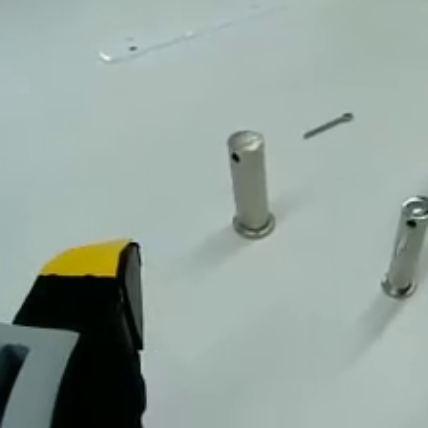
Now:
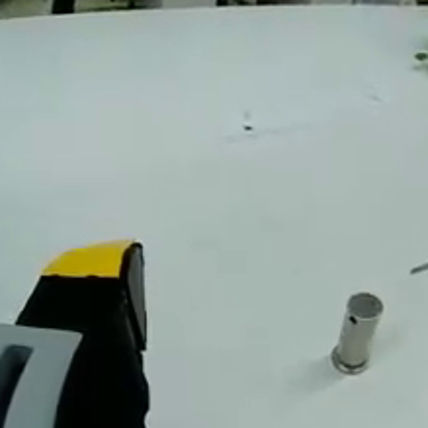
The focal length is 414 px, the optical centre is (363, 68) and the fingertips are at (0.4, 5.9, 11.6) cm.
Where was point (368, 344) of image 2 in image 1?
[266, 201]
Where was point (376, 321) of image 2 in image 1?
[259, 154]
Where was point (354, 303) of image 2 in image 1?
[234, 140]
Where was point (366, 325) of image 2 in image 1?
[250, 160]
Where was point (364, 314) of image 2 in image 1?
[244, 147]
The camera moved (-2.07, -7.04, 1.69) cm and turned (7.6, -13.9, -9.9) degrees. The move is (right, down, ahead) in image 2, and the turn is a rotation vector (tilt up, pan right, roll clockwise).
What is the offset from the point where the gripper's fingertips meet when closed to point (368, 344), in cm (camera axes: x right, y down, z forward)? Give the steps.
Same point in image 1: (266, 201)
Lens distortion: too large to triangulate
Estimated depth ≈ 20.9 cm
Right of the camera ≈ 0.3 cm
Down from the camera ≈ 16.6 cm
From the fingertips = (right, down, depth) − fingertips = (0.3, 16.6, 20.9) − (0.4, 5.9, 11.6) = (-0.1, 10.7, 9.3) cm
Between the fingers? no
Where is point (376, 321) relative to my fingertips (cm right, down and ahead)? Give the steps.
Same point in image 1: (259, 154)
Lens distortion: too large to triangulate
Estimated depth ≈ 20.1 cm
Right of the camera ≈ 0.7 cm
Down from the camera ≈ 14.2 cm
From the fingertips = (right, down, depth) − fingertips = (0.7, 14.2, 20.1) − (0.4, 5.9, 11.6) = (0.3, 8.3, 8.5) cm
Between the fingers? no
